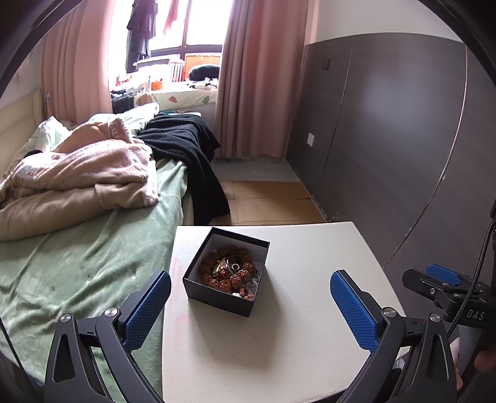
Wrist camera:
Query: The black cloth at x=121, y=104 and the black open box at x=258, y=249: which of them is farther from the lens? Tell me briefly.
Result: Looks like the black cloth.
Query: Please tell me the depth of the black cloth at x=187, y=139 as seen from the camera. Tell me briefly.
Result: It's 77.5 cm away.
